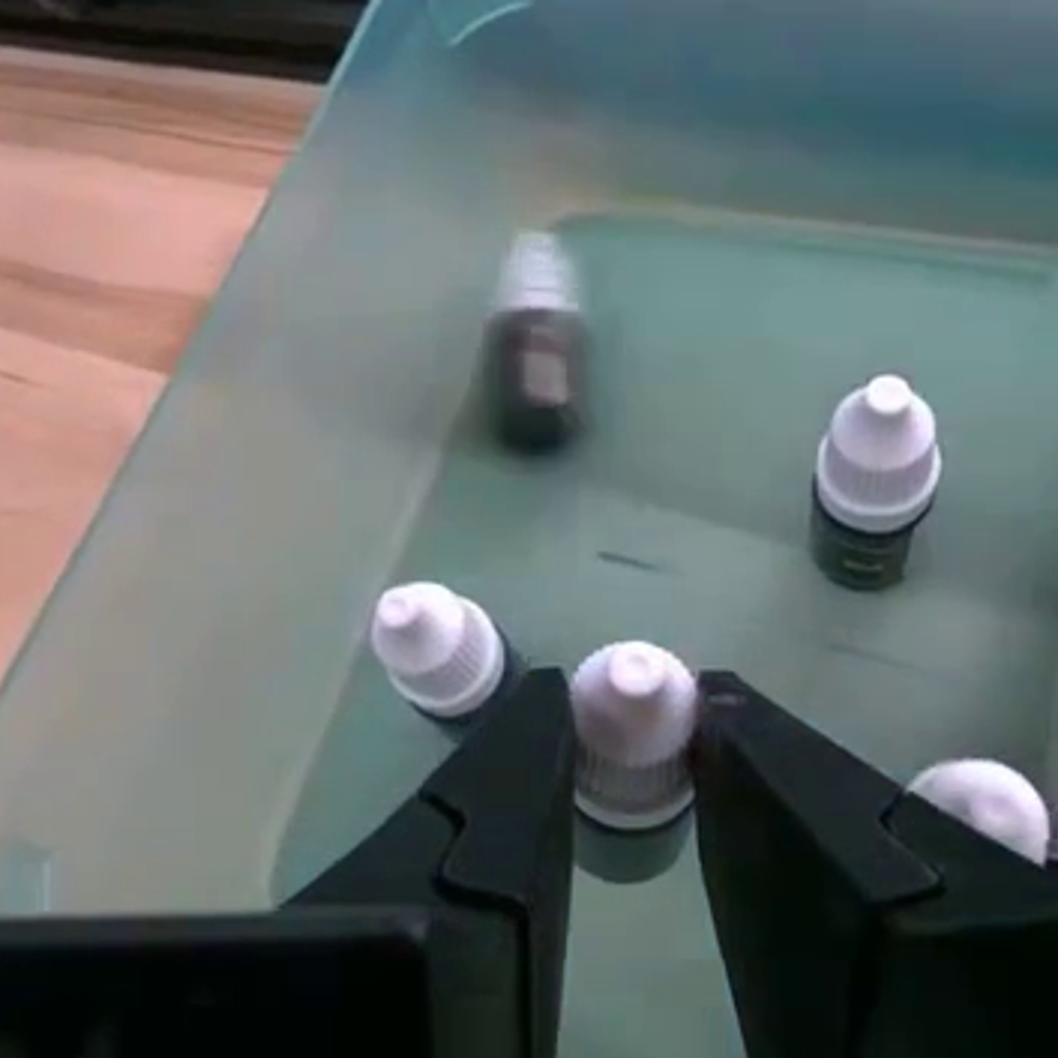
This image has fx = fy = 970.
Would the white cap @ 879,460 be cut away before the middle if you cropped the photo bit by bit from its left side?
No.
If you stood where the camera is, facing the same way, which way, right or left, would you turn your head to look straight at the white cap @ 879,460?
Right.
